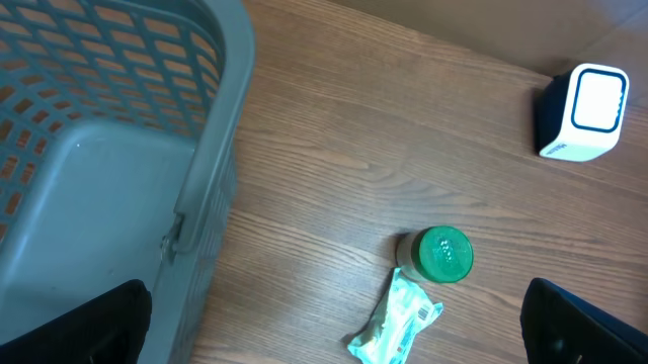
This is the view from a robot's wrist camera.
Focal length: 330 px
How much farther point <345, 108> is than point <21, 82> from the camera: 172 mm.
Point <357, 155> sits 483 mm from the camera.
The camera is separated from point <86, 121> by 413 mm.
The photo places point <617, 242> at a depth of 493 mm.
